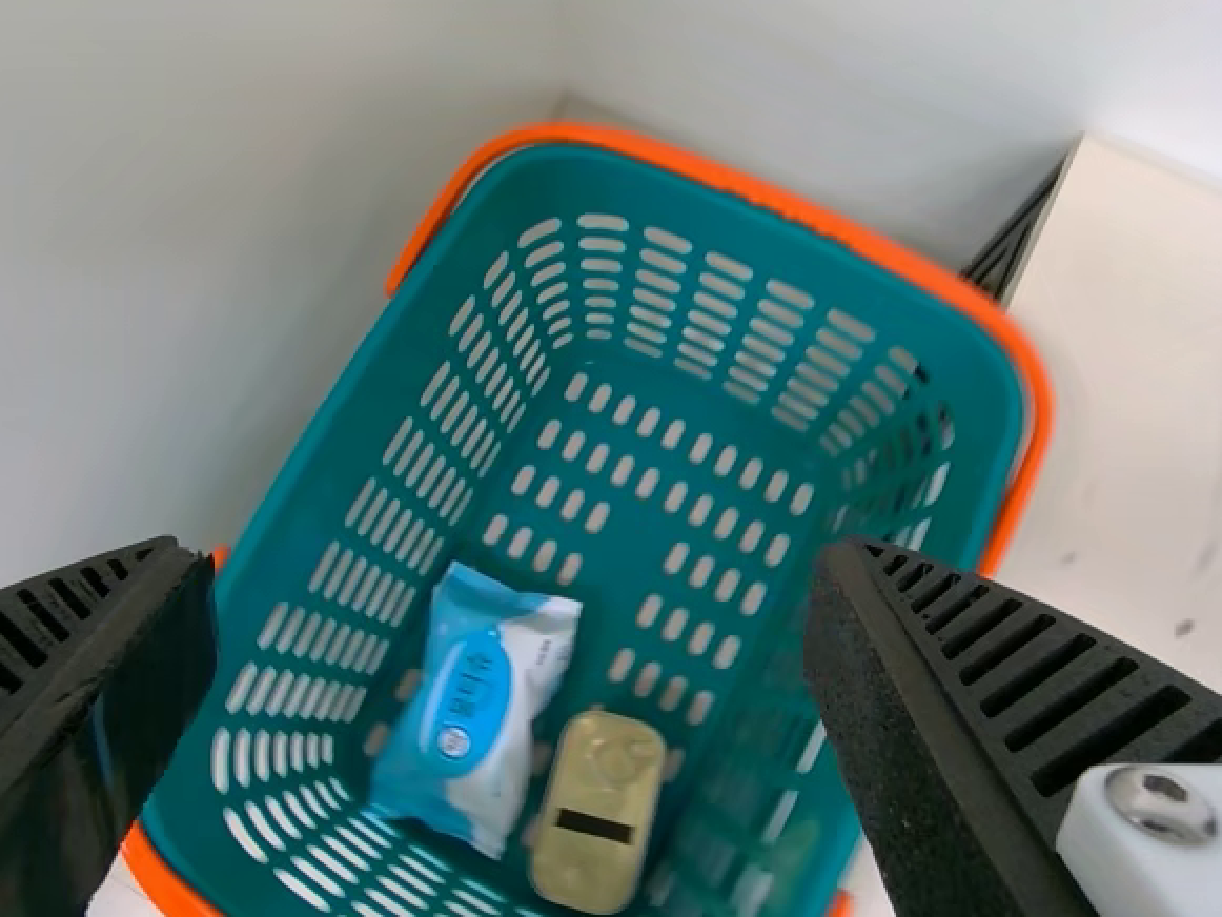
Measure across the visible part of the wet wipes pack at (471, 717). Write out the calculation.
Real size ≈ 13.7 cm
Opposite edges: (434, 826), (515, 591)
Size in the image = √((515 − 434)² + (826 − 591)²) = 249 px
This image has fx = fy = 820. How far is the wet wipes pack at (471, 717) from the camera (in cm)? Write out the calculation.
Distance from the camera = focal length × real size ÷ size in the image = 820 × 13.7 ÷ 249 = 45.1 cm
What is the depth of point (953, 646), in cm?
9.0
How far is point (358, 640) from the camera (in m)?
0.448
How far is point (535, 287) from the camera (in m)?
0.453
